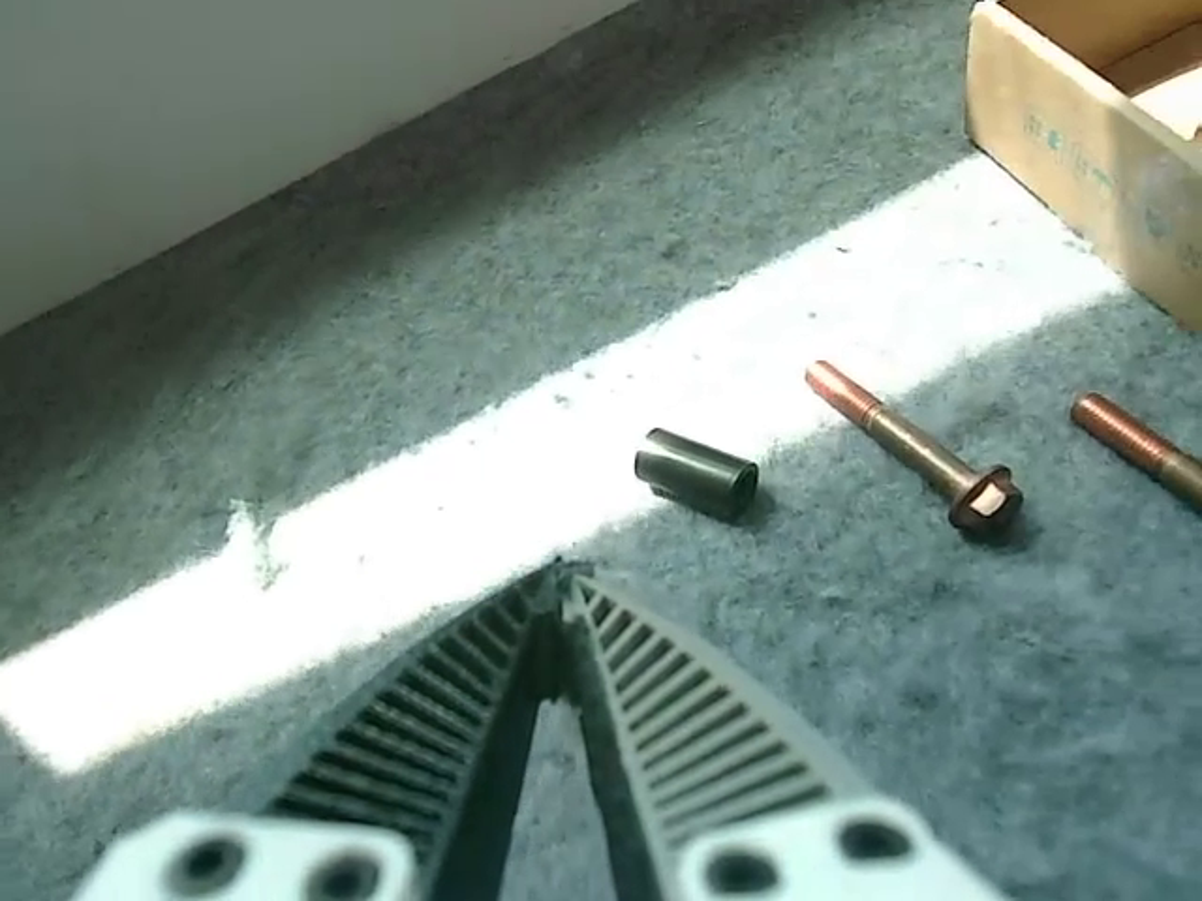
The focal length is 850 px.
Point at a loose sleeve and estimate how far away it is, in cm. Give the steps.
Pixel: (695, 472)
Endpoints: (635, 454), (754, 497)
Size in pixels = sqrt((754 - 635)^2 + (497 - 454)^2) = 127 px
Real size ≈ 3.8 cm
Distance from the camera = focal length * real size / size in pixels = 850 * 3.8 / 127 = 25.4 cm
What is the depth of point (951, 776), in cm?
20.0
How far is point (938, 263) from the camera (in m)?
0.28
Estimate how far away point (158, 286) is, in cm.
42.1
